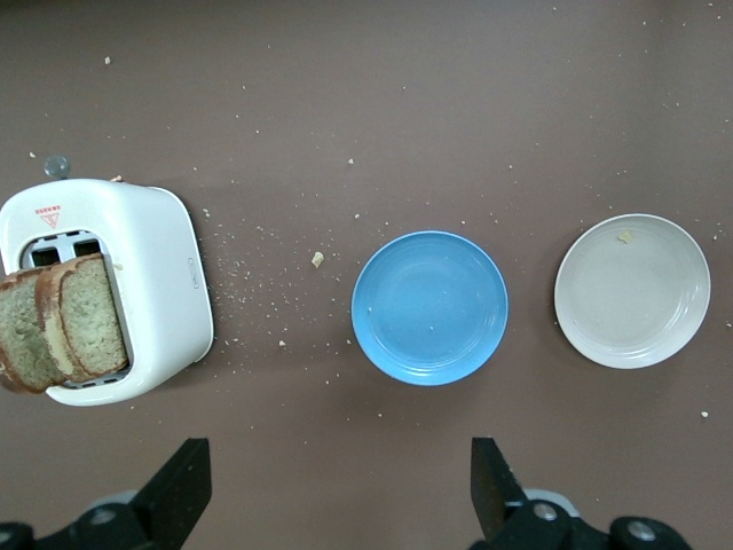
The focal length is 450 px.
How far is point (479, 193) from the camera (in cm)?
56.8
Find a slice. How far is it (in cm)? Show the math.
Position in the image: (75, 304)
Opposite edges: (64, 263), (92, 379)
Apparent size = √((92 − 64)² + (379 − 263)²) = 119 px
Actual size ≈ 10.2 cm
Distance from the camera = focal length × actual size ÷ apparent size = 450 × 10.2 ÷ 119 = 38.6 cm
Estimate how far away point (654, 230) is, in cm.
55.8
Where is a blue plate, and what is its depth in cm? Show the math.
Position in the image: (428, 303)
Opposite edges: (352, 308), (507, 308)
Apparent size = 507 − 352 = 155 px
Actual size ≈ 19.7 cm
Distance from the camera = focal length × actual size ÷ apparent size = 450 × 19.7 ÷ 155 = 57.2 cm
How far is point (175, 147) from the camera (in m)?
0.563
